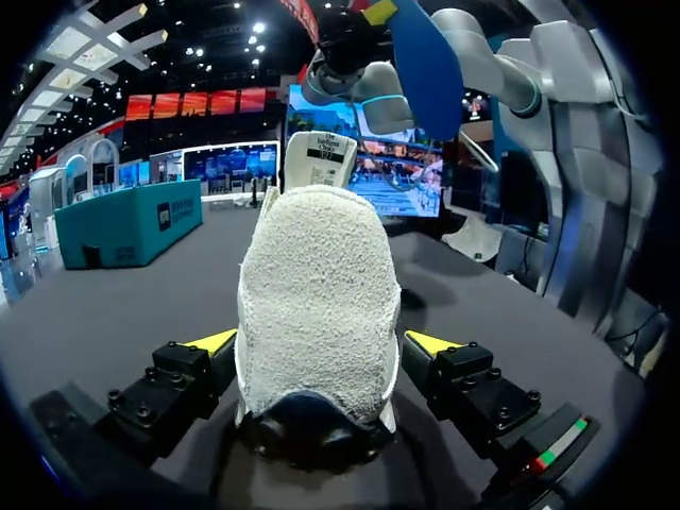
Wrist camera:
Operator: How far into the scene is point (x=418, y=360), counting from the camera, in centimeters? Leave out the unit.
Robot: 8.8
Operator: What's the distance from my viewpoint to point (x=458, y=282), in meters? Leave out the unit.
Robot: 0.288
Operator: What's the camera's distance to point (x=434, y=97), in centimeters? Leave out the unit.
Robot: 17.3
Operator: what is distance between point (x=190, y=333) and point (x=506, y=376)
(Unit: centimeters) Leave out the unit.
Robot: 27.8
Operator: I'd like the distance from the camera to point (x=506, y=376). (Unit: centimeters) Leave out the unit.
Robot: 12.0
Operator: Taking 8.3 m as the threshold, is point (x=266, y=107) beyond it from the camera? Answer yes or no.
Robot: No.
